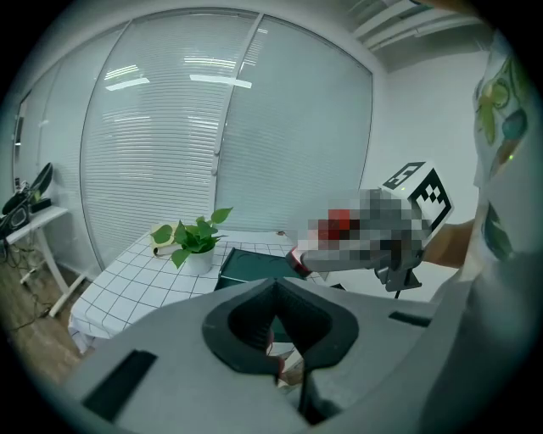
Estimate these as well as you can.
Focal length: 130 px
The depth of the box at [253, 264] is 38.5 centimeters.
From the viewpoint of this photo, the surface at [243, 177] is 70.0 centimeters away.
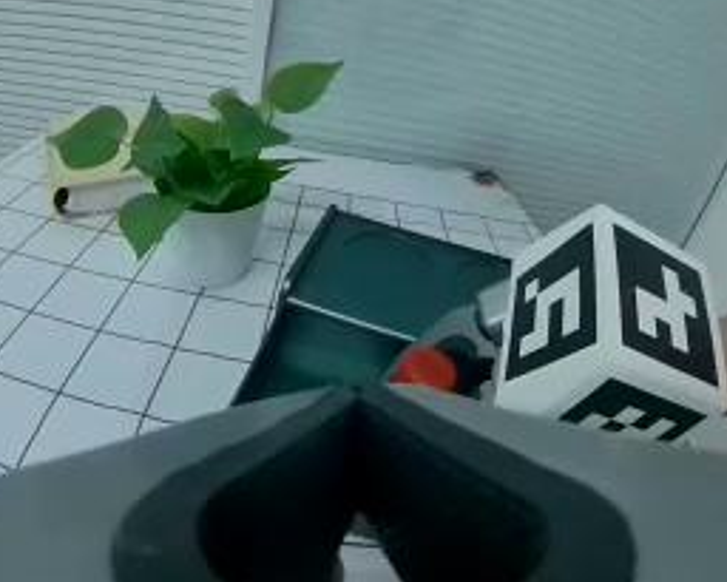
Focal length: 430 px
The depth of the red cap at [418, 367] is 23.7 centimeters.
From the viewpoint of this photo, the surface at [677, 163] is 80.9 centimeters away.
